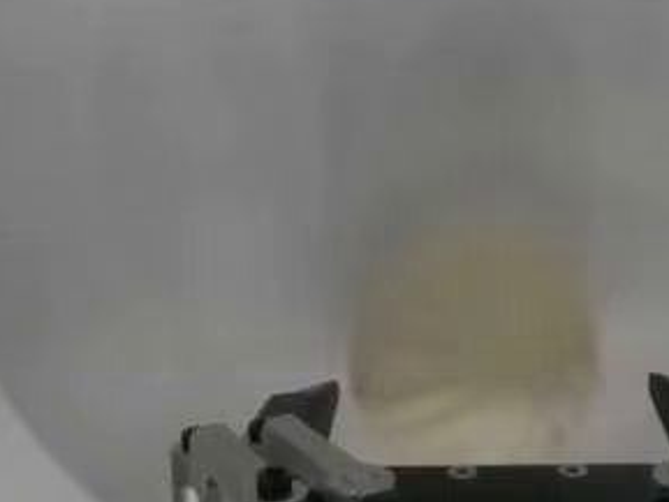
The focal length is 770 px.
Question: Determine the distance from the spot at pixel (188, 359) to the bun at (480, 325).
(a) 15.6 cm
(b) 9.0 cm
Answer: (b) 9.0 cm

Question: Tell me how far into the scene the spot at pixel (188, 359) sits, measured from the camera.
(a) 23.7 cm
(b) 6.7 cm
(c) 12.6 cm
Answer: (a) 23.7 cm

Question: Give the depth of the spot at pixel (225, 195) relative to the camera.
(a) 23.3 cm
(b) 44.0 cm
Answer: (a) 23.3 cm

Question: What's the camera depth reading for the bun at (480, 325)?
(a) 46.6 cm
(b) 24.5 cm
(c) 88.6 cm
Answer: (b) 24.5 cm

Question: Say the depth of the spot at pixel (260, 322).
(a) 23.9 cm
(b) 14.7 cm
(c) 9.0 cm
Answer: (a) 23.9 cm

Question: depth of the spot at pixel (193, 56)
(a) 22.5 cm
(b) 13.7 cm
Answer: (a) 22.5 cm

